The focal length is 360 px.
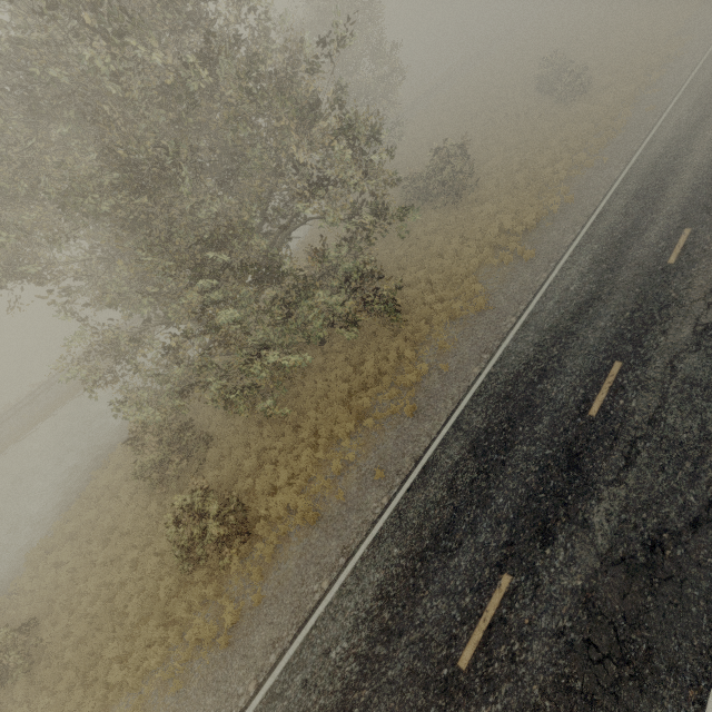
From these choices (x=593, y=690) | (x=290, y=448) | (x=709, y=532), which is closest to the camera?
(x=593, y=690)

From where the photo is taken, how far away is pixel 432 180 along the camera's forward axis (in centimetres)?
2298

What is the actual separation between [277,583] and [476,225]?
19.7m

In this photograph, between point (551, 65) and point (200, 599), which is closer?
point (200, 599)

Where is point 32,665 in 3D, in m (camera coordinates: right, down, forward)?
(-11.36, 10.89, 12.52)

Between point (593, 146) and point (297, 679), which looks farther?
point (593, 146)

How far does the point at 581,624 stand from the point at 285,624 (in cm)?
758

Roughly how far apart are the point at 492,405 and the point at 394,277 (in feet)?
34.8

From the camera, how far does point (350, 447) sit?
1356 centimetres

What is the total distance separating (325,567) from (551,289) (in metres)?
13.5

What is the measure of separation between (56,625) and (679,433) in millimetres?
21479

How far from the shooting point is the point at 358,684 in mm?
8414

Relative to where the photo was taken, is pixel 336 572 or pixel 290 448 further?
pixel 290 448

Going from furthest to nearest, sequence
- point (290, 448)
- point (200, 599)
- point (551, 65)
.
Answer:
point (551, 65), point (290, 448), point (200, 599)

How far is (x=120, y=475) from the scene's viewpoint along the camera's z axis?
58.5 feet

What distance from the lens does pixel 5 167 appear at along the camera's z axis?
876 cm

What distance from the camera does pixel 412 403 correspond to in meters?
13.8

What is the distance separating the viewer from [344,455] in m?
13.4

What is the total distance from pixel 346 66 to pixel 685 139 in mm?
20238

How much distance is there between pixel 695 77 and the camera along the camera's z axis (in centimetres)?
2212

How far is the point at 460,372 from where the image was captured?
13.9m
